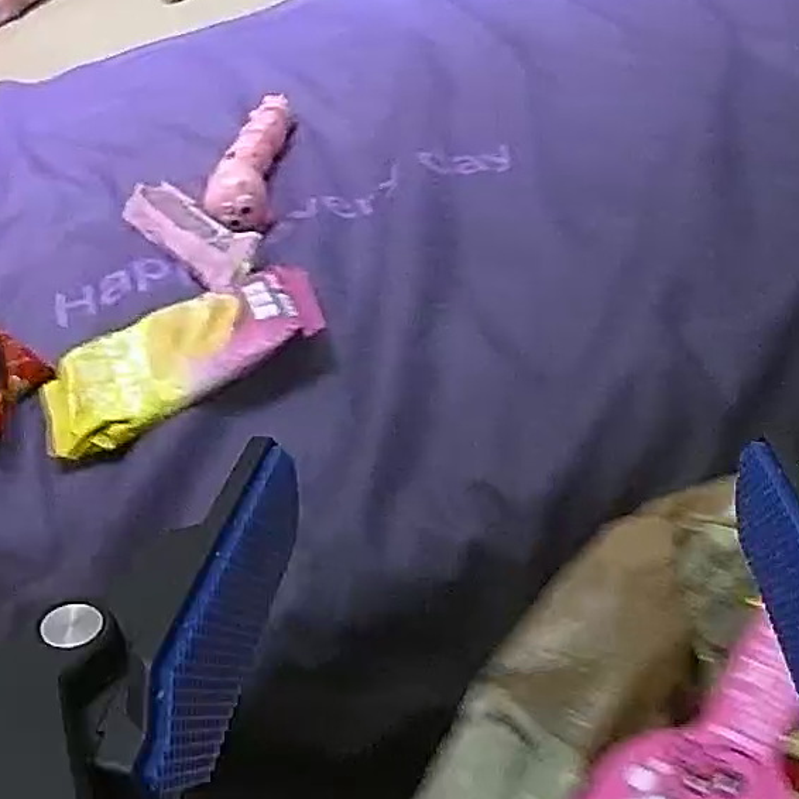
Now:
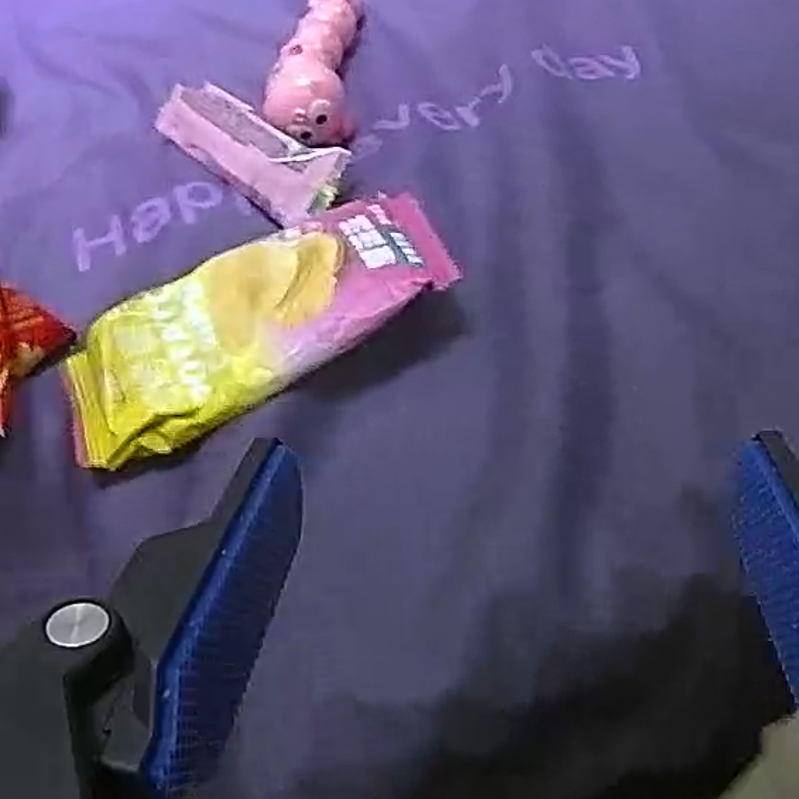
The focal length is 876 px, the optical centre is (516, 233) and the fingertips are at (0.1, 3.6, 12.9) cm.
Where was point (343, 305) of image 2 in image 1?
[237, 345]
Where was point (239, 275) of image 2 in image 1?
[168, 324]
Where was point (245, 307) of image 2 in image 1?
[170, 346]
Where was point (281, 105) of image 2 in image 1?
[215, 199]
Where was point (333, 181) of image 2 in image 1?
[249, 258]
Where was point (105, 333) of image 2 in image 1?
[71, 365]
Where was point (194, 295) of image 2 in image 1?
[136, 339]
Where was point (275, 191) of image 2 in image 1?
[207, 266]
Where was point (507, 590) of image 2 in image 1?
[329, 546]
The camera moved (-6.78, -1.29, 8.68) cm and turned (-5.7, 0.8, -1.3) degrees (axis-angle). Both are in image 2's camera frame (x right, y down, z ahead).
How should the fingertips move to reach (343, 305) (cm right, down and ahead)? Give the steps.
In image 1: (237, 345)
Lens distortion: too large to triangulate
Estimated depth ≈ 25.8 cm
Right of the camera = (x − centre x) × depth ÷ focal length = (343 − 516) × 25.8 ÷ 876 = -5.1 cm
Down from the camera = (y − centre y) × depth ÷ focal length = (305 − 233) × 25.8 ÷ 876 = 2.1 cm
From the fingertips = (right, down, depth) − fingertips = (-5.1, 2.1, 25.8) − (0.1, 3.6, 12.9) = (-5.2, -1.5, 12.9) cm
If I closed now, would that point be between the fingertips? no
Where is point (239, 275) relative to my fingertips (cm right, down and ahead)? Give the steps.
In image 1: (168, 324)
Lens distortion: too large to triangulate
Estimated depth ≈ 27.3 cm
Right of the camera ≈ -9.0 cm
Down from the camera ≈ 1.4 cm
From the fingertips = (right, down, depth) − fingertips = (-9.0, 1.4, 27.3) − (0.1, 3.6, 12.9) = (-9.1, -2.2, 14.4) cm
If I closed now, would that point be between the fingertips? no
